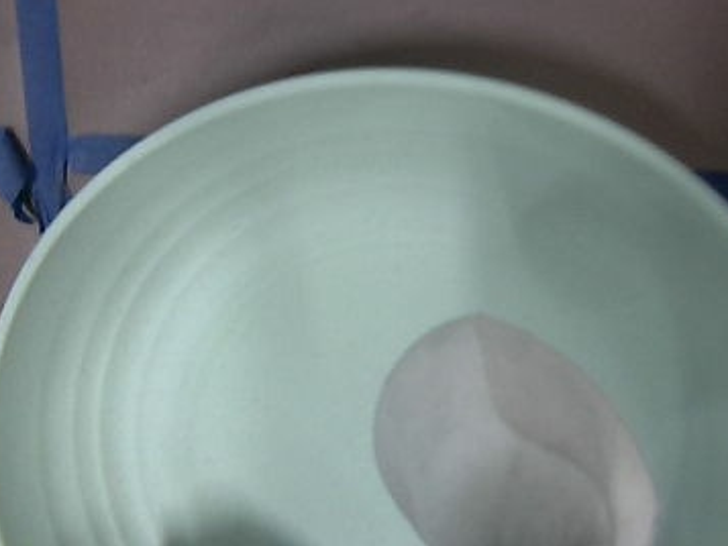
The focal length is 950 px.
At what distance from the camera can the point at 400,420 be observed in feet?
0.59

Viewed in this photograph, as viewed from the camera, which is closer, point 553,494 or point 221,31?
point 553,494

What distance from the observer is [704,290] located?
0.20 meters

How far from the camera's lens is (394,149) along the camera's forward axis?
205mm

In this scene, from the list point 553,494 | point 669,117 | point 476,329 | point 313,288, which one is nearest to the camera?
point 553,494

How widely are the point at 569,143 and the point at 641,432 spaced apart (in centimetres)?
7.6

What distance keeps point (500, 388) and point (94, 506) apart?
131 mm

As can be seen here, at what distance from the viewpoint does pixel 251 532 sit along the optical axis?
249mm

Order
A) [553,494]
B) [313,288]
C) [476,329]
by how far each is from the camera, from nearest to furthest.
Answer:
[553,494] → [476,329] → [313,288]

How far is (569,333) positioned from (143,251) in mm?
100

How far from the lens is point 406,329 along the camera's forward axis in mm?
224

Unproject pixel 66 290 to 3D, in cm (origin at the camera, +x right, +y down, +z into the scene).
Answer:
(-6.6, 0.4, 21.9)

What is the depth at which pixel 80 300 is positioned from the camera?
22.3 cm

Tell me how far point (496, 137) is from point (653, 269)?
0.05m

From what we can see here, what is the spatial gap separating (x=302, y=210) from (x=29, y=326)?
0.215ft

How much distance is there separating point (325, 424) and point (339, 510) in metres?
0.02

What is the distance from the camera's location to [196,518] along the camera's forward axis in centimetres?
25.0

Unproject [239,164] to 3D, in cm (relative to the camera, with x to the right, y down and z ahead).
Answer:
(-2.7, -2.4, 20.8)

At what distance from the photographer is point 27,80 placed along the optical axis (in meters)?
0.23

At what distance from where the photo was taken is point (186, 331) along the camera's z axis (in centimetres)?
23.4

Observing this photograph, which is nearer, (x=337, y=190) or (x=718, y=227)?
(x=718, y=227)

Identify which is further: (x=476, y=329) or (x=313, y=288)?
(x=313, y=288)

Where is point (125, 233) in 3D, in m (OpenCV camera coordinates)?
(-0.052, -0.009, 0.216)
